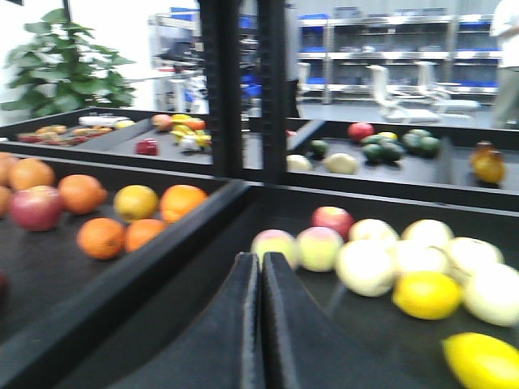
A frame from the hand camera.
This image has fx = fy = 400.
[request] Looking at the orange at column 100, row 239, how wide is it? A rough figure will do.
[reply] 8cm
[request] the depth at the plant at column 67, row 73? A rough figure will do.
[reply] 271cm
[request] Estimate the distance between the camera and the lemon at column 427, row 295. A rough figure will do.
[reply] 54cm
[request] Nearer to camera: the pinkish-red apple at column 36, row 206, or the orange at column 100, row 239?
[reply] the orange
